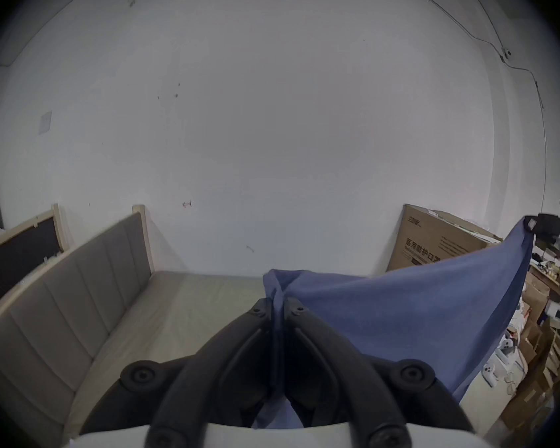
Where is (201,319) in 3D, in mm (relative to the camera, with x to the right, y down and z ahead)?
(-325, 399, 672)

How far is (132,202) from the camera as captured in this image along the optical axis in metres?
0.816

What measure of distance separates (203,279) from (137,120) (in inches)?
36.29

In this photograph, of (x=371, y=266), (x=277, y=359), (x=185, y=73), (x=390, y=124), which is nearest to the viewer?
(x=277, y=359)

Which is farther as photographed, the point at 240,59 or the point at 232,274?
the point at 232,274

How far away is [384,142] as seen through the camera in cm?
87.6

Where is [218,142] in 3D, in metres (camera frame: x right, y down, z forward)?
(-0.284, -0.378, 0.793)

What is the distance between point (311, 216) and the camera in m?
0.967

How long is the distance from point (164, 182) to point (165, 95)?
450 mm

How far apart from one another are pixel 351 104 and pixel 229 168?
2.298 ft

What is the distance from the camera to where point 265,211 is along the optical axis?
93.0cm

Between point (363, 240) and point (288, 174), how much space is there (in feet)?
1.968

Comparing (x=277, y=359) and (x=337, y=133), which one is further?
(x=337, y=133)

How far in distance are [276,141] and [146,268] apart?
946 millimetres

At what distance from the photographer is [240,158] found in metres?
0.832

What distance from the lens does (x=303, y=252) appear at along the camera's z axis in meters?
1.029

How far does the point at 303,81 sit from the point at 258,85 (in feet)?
0.714

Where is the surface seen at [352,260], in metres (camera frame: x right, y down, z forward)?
(0.450, 0.228, 1.095)

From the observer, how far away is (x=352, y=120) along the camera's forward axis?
2.696 ft

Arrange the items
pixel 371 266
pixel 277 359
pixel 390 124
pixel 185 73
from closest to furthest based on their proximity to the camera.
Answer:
1. pixel 277 359
2. pixel 185 73
3. pixel 390 124
4. pixel 371 266

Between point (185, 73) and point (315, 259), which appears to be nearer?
point (185, 73)

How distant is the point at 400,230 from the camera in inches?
41.79

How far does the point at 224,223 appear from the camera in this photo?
0.923 meters
